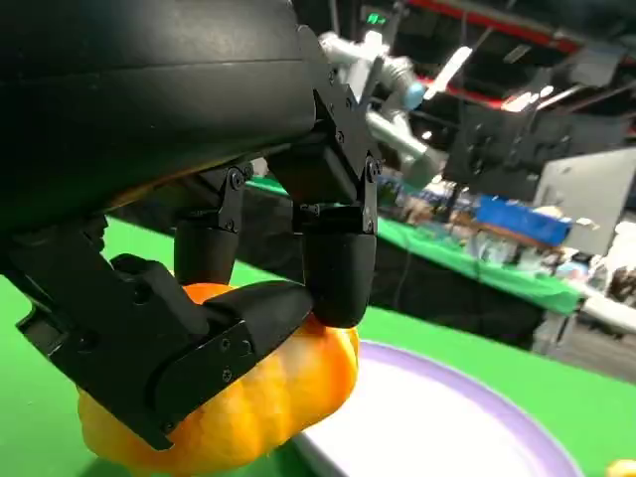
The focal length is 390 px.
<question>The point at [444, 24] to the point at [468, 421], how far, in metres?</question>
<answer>4.914 metres</answer>
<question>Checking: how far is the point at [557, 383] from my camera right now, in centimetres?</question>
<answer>49.7 centimetres</answer>
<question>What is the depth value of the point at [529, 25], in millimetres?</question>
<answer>3769 millimetres</answer>
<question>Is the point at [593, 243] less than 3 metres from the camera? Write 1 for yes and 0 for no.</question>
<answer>1</answer>
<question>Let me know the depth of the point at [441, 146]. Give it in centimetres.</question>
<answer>563.2 centimetres</answer>
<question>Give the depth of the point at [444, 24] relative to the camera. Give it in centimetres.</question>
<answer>431.5 centimetres</answer>
